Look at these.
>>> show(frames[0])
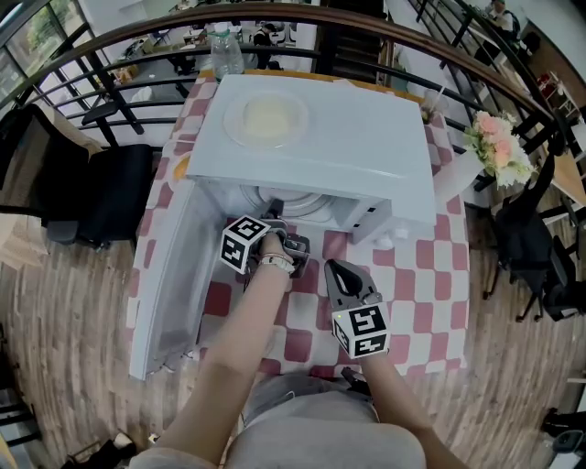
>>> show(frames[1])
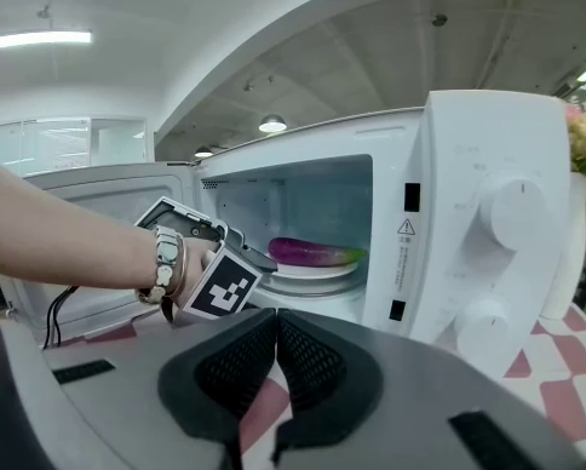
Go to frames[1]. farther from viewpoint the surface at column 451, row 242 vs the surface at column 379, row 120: The surface at column 379, row 120.
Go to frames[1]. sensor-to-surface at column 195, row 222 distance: 19.1 centimeters.
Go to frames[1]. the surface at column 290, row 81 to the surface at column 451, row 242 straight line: 400.7 centimeters.
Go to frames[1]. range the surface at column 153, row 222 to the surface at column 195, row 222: 4.6 centimeters.
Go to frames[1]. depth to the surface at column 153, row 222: 16.3 centimeters.
